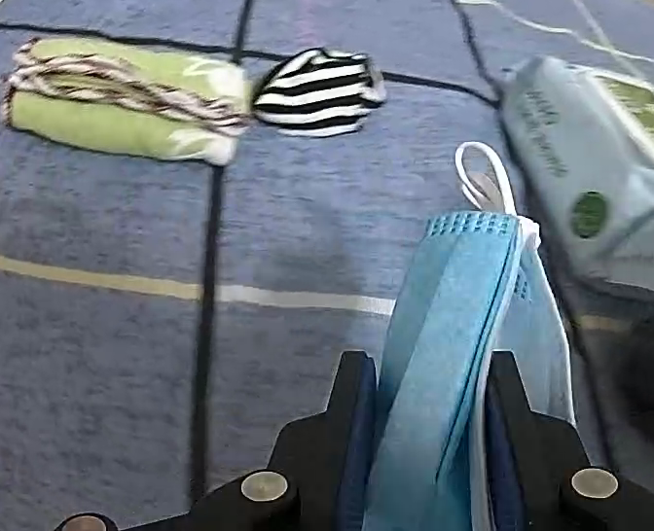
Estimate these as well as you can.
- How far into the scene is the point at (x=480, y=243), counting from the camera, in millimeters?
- 132 mm
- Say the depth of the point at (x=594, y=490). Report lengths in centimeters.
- 7.4 cm
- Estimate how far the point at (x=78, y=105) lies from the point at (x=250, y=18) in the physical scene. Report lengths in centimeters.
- 15.2 cm
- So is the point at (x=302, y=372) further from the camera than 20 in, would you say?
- nope
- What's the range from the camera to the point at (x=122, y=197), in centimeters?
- 24.6 cm
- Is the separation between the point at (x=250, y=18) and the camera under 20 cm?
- nope
